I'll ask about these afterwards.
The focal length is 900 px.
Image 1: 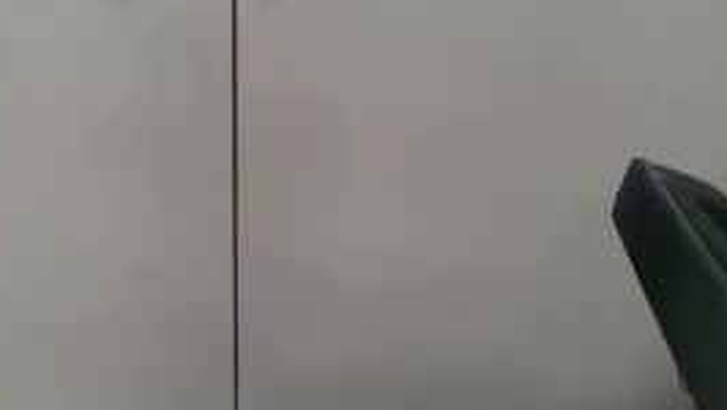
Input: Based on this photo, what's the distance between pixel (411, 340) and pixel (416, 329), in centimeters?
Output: 1.2 cm.
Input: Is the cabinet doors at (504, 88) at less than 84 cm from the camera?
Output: Yes.
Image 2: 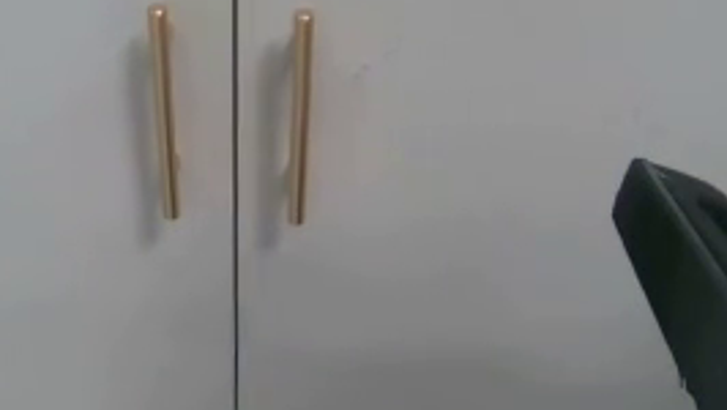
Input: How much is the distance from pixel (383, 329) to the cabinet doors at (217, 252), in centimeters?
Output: 14.8 cm.
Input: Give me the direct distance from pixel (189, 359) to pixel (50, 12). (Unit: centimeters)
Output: 31.2 cm.
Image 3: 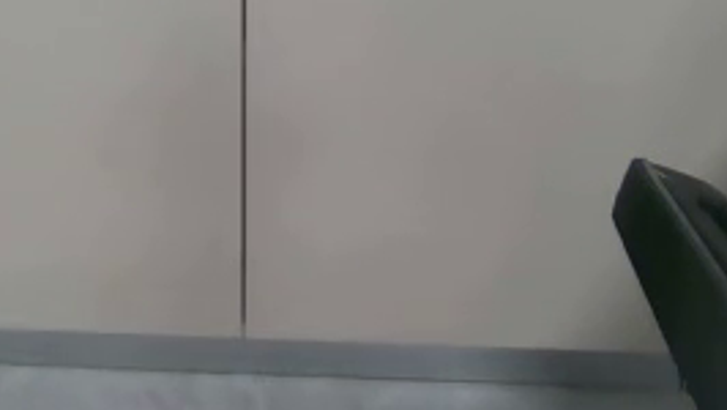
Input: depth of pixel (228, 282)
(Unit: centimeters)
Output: 82.7 cm.
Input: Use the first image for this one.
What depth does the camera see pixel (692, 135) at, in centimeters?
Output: 60.6 cm.
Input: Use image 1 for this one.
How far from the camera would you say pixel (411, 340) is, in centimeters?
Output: 71.4 cm.
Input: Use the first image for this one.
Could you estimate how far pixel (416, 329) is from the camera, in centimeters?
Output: 70.7 cm.
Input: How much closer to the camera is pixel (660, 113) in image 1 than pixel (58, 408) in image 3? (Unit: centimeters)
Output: 31.5 cm.
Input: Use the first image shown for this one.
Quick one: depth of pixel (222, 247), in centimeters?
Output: 64.0 cm.
